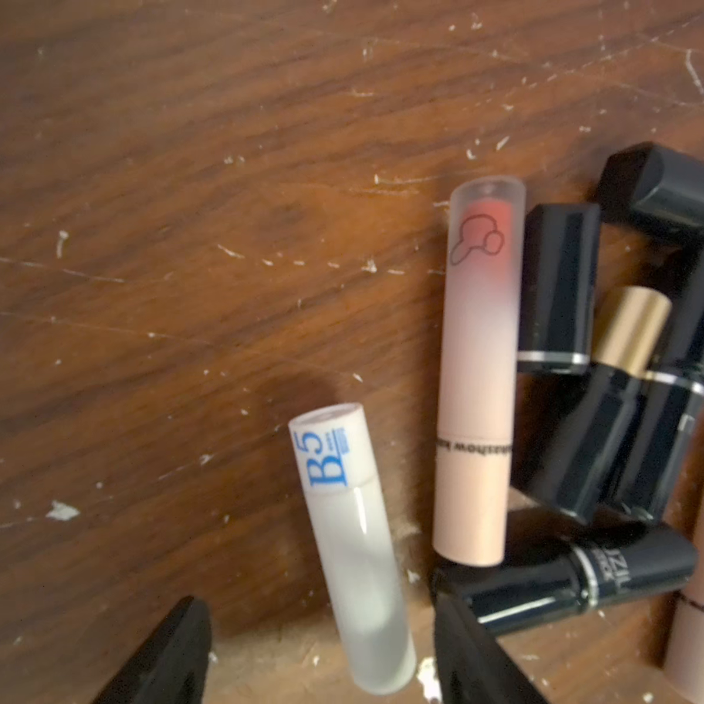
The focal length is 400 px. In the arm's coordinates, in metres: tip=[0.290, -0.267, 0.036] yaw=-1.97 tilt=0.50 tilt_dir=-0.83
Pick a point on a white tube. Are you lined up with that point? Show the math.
White tube: at (354, 568)
Spot straight below the gripper: (304, 574)
Offset right in the picture ~ 0.010 m
Offset up in the picture ~ 0.008 m
Picture right, in the arm's axes = (cos(yaw), sin(yaw)) = (cos(-1.97), sin(-1.97)) = (-0.389, -0.921)
Picture up, in the arm's axes = (-sin(yaw), cos(yaw)) = (0.921, -0.389)
Move = offset right * picture right + offset up * picture up = 0.010 * (-0.389, -0.921) + 0.008 * (0.921, -0.389) = (0.003, -0.012) m
New position = tip + move = (0.290, -0.267) + (0.003, -0.012) = (0.293, -0.279) m
Length of the move = sqrt(0.003**2 + (-0.012)**2) = 0.012 m
Lined up (within 0.02 m)? 0.012 < 0.02, so yes
